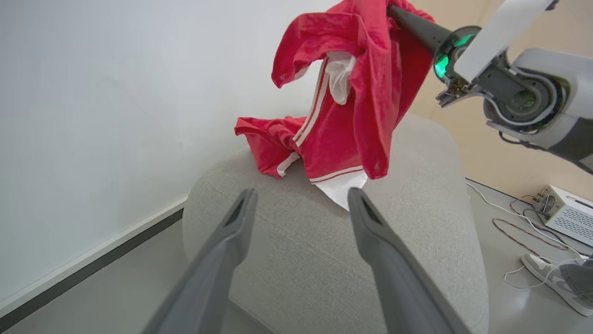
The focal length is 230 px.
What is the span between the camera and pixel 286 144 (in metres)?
0.392

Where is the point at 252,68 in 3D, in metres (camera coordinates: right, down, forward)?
(-0.147, -0.357, 0.743)

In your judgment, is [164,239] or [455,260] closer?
[455,260]

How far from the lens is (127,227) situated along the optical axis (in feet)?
1.896

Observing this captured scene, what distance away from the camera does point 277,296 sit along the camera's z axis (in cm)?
37.0

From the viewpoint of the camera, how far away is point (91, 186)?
1.510 feet

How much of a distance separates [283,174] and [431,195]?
1.020 feet

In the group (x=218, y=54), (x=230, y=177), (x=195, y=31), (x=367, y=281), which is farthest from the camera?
(x=218, y=54)

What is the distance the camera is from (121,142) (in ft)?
1.571

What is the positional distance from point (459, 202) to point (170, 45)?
72.1 cm

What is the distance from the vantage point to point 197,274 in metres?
0.063

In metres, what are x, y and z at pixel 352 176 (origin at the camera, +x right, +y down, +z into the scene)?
(0.098, 0.001, 0.400)

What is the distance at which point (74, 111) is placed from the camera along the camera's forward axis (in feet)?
1.264

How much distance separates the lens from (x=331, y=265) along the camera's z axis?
33.3cm

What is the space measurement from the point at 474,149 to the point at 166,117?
1.801m

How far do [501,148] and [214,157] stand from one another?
5.702ft

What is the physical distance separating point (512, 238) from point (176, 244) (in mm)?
1646

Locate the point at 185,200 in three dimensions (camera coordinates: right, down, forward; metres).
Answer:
(-0.357, 0.075, 0.717)

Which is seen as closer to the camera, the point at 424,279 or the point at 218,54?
the point at 424,279

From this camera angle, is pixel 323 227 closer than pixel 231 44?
Yes

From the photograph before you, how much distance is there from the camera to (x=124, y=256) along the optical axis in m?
0.593

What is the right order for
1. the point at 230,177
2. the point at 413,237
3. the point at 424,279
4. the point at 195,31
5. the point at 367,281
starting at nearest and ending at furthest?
the point at 424,279
the point at 367,281
the point at 413,237
the point at 230,177
the point at 195,31

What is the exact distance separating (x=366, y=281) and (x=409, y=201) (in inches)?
7.68
